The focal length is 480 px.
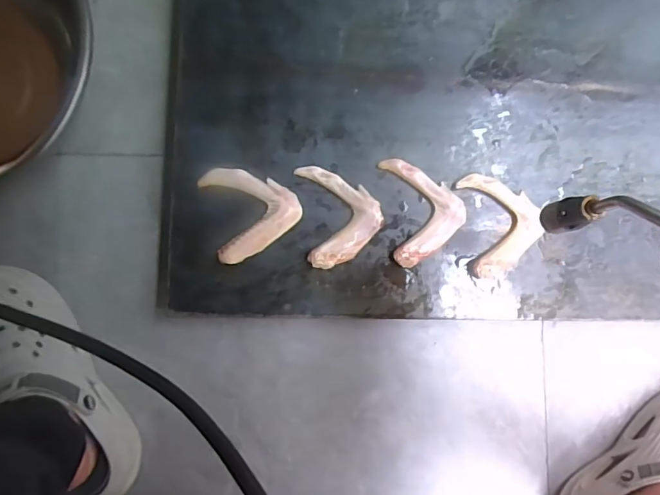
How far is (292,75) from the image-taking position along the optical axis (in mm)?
543

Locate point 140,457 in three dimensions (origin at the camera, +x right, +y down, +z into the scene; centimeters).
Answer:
(-21.3, 23.9, 56.3)

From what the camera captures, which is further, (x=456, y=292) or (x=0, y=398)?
(x=456, y=292)

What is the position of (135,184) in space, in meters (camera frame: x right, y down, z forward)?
(-0.230, -0.075, 0.592)

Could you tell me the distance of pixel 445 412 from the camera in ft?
1.996

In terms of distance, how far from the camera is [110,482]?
0.527 meters

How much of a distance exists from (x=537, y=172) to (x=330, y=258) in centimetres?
27.6

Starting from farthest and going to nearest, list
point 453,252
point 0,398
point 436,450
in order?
point 436,450, point 453,252, point 0,398

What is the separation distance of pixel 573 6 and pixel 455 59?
174 mm

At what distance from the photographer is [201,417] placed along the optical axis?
0.355 metres

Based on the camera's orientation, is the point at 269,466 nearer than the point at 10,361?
No

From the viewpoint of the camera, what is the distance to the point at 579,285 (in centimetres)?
57.1

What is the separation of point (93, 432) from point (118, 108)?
36.2 cm

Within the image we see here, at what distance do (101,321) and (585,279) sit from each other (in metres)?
0.579

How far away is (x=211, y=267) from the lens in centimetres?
52.2

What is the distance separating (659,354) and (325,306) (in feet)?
1.583

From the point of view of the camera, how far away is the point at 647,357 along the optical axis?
2.067 feet

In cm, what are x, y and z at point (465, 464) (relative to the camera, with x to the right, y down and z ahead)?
(17.6, 28.2, 61.0)

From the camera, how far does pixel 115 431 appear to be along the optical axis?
53.6 cm

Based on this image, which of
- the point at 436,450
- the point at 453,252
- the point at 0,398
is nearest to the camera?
the point at 0,398

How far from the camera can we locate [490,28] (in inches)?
22.52

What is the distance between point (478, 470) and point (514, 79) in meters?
0.500

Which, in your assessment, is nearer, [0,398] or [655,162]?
[0,398]
